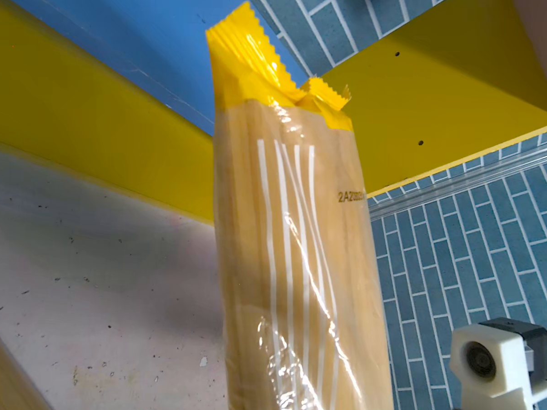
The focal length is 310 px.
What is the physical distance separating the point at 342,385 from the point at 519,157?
2.898 ft

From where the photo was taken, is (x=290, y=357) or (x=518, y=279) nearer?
(x=290, y=357)

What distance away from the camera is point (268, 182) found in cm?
11.2

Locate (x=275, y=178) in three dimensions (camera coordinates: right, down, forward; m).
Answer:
(0.001, -0.008, 0.113)

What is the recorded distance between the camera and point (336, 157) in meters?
0.133

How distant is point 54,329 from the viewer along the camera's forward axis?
0.248 metres

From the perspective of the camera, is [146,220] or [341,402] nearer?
[341,402]

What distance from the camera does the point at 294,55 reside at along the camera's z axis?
1.757 feet

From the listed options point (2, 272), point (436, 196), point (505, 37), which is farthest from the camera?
point (436, 196)

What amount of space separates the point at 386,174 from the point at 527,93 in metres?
0.159

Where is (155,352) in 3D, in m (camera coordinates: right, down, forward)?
(-0.116, 0.138, 0.303)

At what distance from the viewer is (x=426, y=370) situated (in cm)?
68.2

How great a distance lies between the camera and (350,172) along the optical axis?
13.7 centimetres

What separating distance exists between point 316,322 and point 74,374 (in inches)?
9.35

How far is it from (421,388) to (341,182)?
0.767 meters

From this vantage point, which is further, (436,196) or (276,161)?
(436,196)

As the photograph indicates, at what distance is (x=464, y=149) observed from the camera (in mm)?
332

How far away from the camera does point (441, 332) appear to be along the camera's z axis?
698 mm

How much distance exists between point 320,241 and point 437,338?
0.763 meters

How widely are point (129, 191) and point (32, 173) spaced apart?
8.0 centimetres

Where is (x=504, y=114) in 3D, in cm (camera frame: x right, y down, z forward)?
(24.9, -9.0, 31.8)

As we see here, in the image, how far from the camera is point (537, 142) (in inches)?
27.61

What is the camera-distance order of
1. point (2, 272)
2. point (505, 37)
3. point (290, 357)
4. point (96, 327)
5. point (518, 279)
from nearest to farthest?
1. point (290, 357)
2. point (2, 272)
3. point (96, 327)
4. point (505, 37)
5. point (518, 279)
